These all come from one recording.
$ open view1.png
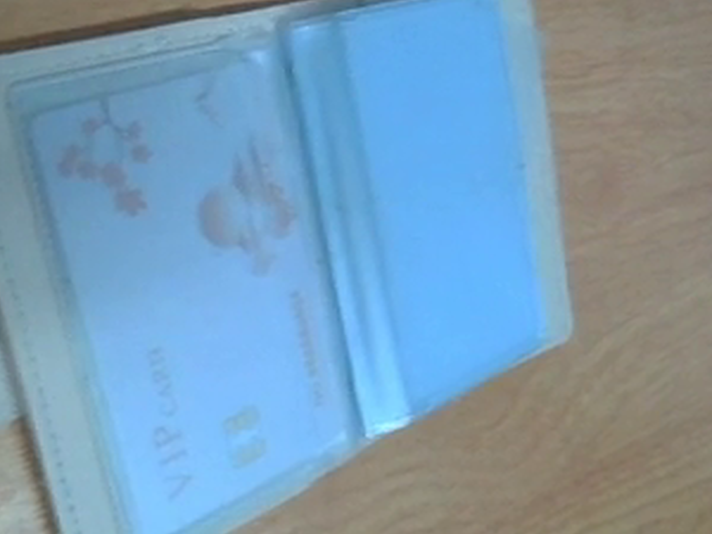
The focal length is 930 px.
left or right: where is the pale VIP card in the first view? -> Left
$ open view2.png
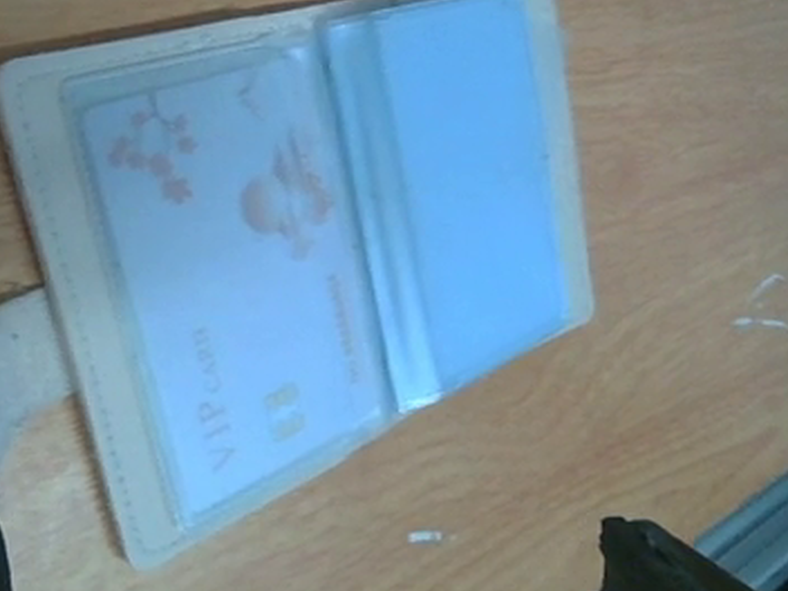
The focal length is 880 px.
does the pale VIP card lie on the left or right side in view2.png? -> Left
